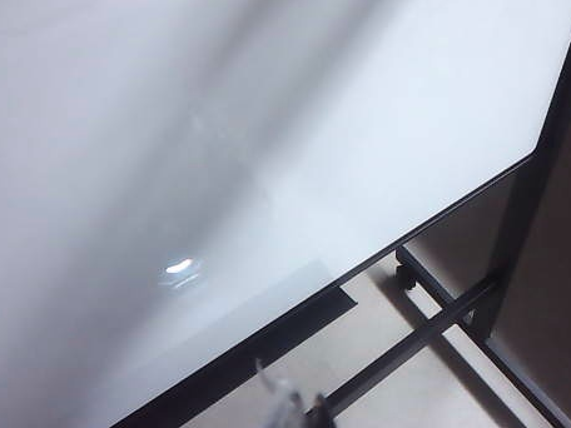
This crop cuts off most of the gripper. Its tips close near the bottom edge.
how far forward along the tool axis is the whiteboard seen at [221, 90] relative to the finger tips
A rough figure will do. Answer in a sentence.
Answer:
The approach-axis offset between the TCP and the whiteboard seen at [221, 90] is 27 cm.
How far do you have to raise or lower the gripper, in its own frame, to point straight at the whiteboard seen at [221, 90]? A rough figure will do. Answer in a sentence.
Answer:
The gripper's vertical error to the whiteboard seen at [221, 90], expressed in its own frame, is 4 cm down.
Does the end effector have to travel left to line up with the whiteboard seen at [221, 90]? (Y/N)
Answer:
Y
